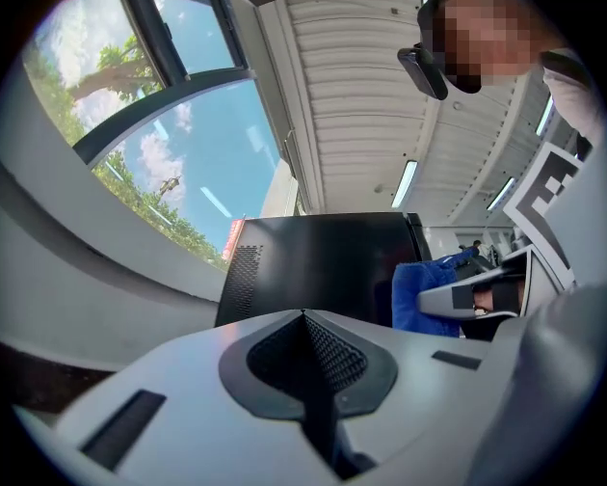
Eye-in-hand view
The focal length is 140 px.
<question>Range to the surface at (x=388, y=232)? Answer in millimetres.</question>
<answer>About 238 mm.</answer>
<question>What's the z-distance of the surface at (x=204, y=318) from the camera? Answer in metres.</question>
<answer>Somewhere near 0.343 m.</answer>
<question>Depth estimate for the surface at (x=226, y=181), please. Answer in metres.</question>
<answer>About 0.946 m.</answer>
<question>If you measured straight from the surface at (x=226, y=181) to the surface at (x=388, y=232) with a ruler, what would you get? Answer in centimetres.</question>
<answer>Just about 109.2 cm.</answer>
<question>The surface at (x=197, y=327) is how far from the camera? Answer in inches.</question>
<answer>It's about 12.3 in away.</answer>
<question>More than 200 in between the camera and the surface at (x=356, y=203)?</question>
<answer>Nope</answer>
